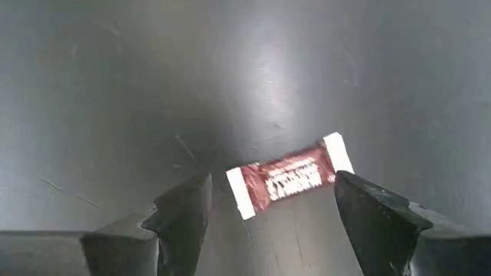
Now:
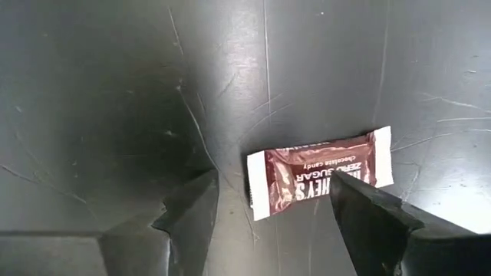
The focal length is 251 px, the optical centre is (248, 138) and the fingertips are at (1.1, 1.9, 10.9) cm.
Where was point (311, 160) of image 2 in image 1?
[276, 168]
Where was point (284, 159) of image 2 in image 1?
[255, 170]
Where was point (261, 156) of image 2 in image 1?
[238, 170]
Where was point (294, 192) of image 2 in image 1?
[268, 194]
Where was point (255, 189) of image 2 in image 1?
[237, 195]
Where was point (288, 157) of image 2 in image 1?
[258, 169]
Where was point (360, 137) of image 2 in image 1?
[313, 145]
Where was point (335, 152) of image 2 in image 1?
[295, 159]
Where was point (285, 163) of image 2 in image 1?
[257, 174]
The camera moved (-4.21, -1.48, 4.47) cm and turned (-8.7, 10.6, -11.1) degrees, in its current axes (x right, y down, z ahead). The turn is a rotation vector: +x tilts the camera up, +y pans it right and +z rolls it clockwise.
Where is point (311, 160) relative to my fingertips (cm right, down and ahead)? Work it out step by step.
In image 1: (276, 168)
Lens distortion: small
Corrected for the turn = (276, 168) rotated by (8.7, -10.6, 11.1) degrees = (227, 130)
Shift in x = 227 − 311 = -84 px
Pixels from centre = 227 − 248 = -21 px
Depth = (focal length × move right − pixels from centre × move ahead) / shift = (251 × (-4.21) − (-21) × 4.47) / (-84) = (-1056.71 − (-93.87)) / (-84) = -962.84 / (-84) = 11.5 cm
Right of the camera = (x − centre x) × depth / focal length = (311 − 248) × 11.5 / 251 = 2.9 cm
Down from the camera = (y − centre y) × depth / focal length = (160 − 138) × 11.5 / 251 = 1.0 cm
Offset = (right, down, depth) − fingertips = (2.9, 1.0, 11.5) − (1.1, 1.9, 10.9) = (1.8, -0.9, 0.6) cm
Would closing now pinch that exact spot? maybe
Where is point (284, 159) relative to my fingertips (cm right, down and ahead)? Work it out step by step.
In image 1: (255, 170)
Lens distortion: small
Corrected for the turn = (255, 170) rotated by (8.7, -10.6, 11.1) degrees = (206, 128)
Shift in x = 206 − 284 = -78 px
Pixels from centre = 206 − 248 = -42 px
Depth = (focal length × move right − pixels from centre × move ahead) / shift = (251 × (-4.21) − (-42) × 4.47) / (-78) = (-1056.71 − (-187.74)) / (-78) = -868.97 / (-78) = 11.1 cm
Right of the camera = (x − centre x) × depth / focal length = (284 − 248) × 11.1 / 251 = 1.6 cm
Down from the camera = (y − centre y) × depth / focal length = (159 − 138) × 11.1 / 251 = 0.9 cm
Offset = (right, down, depth) − fingertips = (1.6, 0.9, 11.1) − (1.1, 1.9, 10.9) = (0.5, -1.0, 0.2) cm
Would closing now pinch that exact spot? maybe
